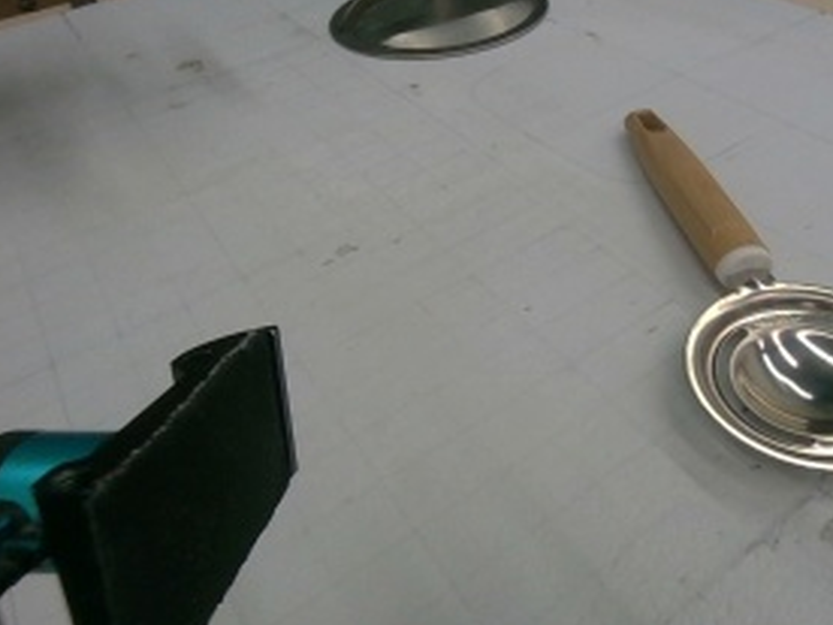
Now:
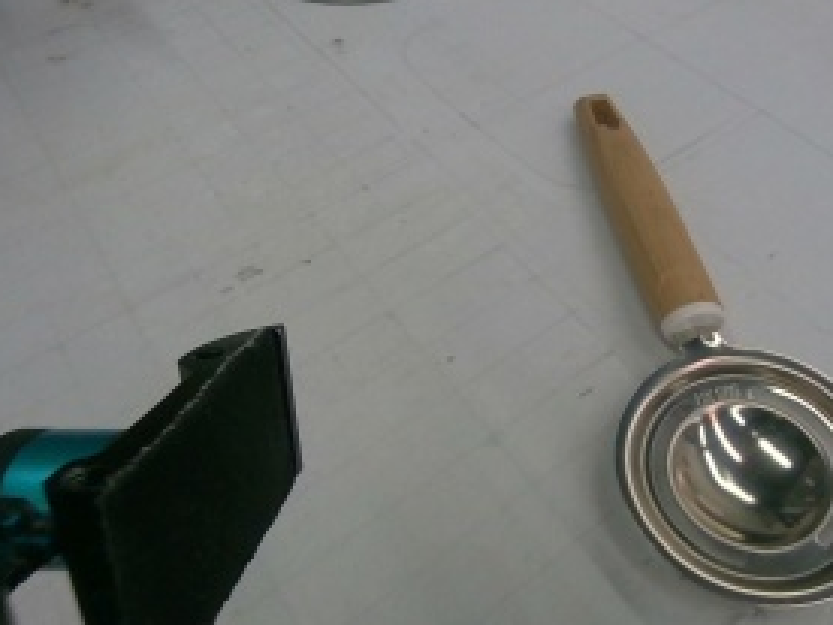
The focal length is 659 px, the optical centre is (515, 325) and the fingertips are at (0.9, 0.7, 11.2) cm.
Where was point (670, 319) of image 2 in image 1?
[723, 262]
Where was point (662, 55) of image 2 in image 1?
[697, 86]
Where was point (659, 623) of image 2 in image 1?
[734, 504]
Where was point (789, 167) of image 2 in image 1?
[818, 162]
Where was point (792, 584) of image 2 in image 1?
out of view
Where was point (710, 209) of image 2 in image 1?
[750, 194]
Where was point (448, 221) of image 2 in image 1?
[519, 209]
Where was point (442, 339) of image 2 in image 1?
[519, 294]
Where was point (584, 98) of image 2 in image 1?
[632, 113]
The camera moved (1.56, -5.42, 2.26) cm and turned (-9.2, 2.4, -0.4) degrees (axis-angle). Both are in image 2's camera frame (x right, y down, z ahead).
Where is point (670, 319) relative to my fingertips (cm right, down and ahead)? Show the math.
Same point in image 1: (723, 262)
Lens distortion: small
Without the rotation = (723, 262) rotated by (9.2, -2.4, 0.4) degrees = (699, 155)
Shift in y = 155 - 319 = -164 px
Pixels from centre = 155 - 325 = -170 px
Depth = (focal length · move down - pixels from centre · move ahead) / shift = (659 · (-5.42) - (-170) · 2.26) / (-164) = (-3571.78 - (-384.2)) / (-164) = -3187.58 / (-164) = 19.4 cm
Right of the camera = (x - centre x) · depth / focal length = (670 - 515) · 19.4 / 659 = 4.6 cm
Down from the camera = (y - centre y) · depth / focal length = (319 - 325) · 19.4 / 659 = -0.2 cm
Offset = (right, down, depth) - fingertips = (4.6, -0.2, 19.4) - (0.9, 0.7, 11.2) = (3.7, -0.9, 8.2) cm
Would the fingertips close on that exact spot? no
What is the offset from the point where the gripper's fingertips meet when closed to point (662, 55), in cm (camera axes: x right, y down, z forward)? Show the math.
Same point in image 1: (697, 86)
Lens distortion: small
Without the rotation = (697, 86) rotated by (9.2, -2.4, 0.4) degrees = (682, -37)
Shift in y = -37 - 55 = -92 px
Pixels from centre = -37 - 325 = -362 px
Depth = (focal length · move down - pixels from centre · move ahead) / shift = (659 · (-5.42) - (-362) · 2.26) / (-92) = (-3571.78 - (-818.12)) / (-92) = -2753.66 / (-92) = 29.9 cm
Right of the camera = (x - centre x) · depth / focal length = (662 - 515) · 29.9 / 659 = 6.7 cm
Down from the camera = (y - centre y) · depth / focal length = (55 - 325) · 29.9 / 659 = -12.3 cm
Offset = (right, down, depth) - fingertips = (6.7, -12.3, 29.9) - (0.9, 0.7, 11.2) = (5.8, -13.0, 18.7) cm
Would the fingertips close on that exact spot? no
